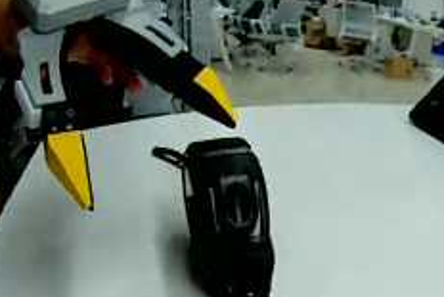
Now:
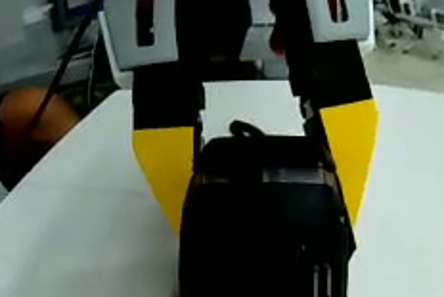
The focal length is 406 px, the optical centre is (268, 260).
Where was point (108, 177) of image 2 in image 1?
hidden
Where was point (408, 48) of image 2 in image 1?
[263, 65]
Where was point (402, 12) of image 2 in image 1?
[254, 31]
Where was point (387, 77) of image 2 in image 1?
[246, 97]
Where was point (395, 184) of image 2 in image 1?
[274, 169]
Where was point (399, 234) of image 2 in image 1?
[282, 195]
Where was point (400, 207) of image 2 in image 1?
[280, 181]
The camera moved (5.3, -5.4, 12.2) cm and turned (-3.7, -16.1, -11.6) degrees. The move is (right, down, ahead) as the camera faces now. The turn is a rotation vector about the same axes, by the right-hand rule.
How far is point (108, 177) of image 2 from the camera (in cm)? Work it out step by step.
In image 1: hidden, so can't triangulate
Depth ≈ 27.7 cm
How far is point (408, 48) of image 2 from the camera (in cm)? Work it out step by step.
In image 1: (263, 65)
Lens distortion: too large to triangulate
Depth ≈ 322.7 cm
